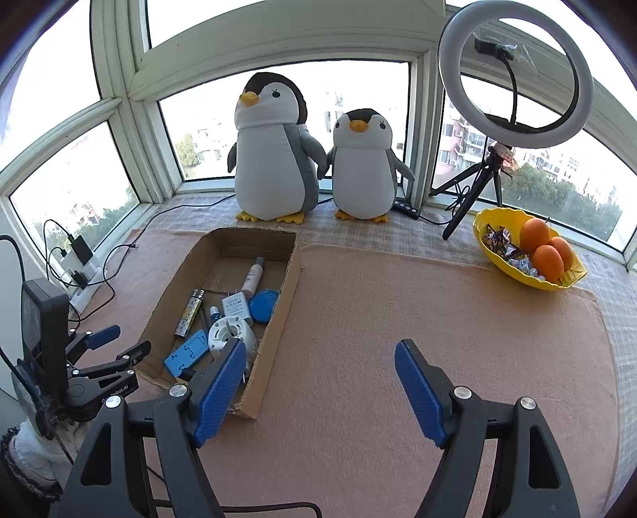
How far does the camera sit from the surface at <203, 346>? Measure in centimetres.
About 30.5 cm

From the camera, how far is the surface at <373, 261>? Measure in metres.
About 0.403 m

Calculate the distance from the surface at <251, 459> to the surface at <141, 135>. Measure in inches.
About 30.8 in

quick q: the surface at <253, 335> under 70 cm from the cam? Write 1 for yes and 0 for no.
1

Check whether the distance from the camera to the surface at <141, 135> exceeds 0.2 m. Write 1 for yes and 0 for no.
1

